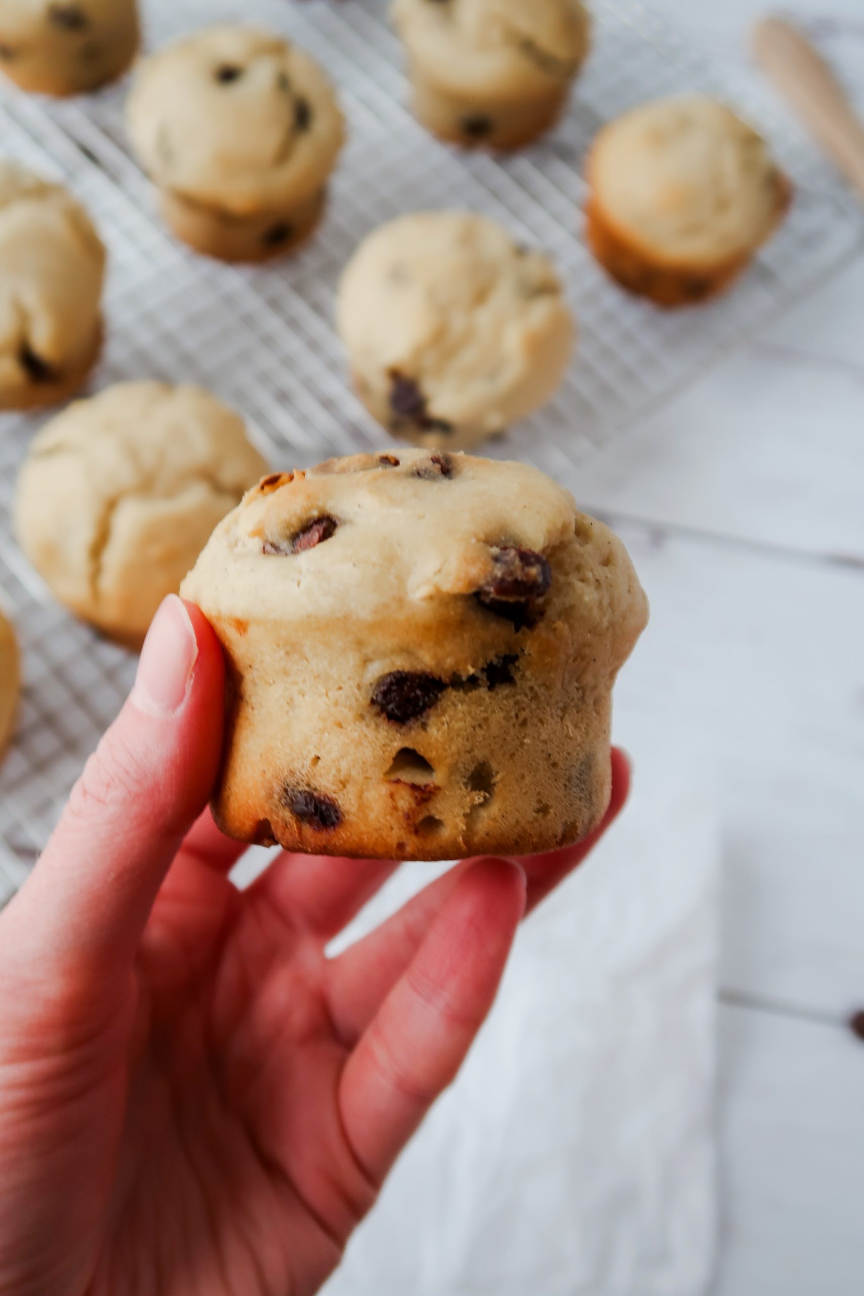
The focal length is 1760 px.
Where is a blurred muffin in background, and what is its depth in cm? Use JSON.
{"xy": [128, 496], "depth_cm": 40.2}
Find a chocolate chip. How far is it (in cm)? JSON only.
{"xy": [516, 586], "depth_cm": 25.5}
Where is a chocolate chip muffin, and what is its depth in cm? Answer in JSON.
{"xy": [415, 656], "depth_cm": 26.2}
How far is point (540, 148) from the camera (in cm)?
50.6
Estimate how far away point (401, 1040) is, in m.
0.338
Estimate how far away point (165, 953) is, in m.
0.358
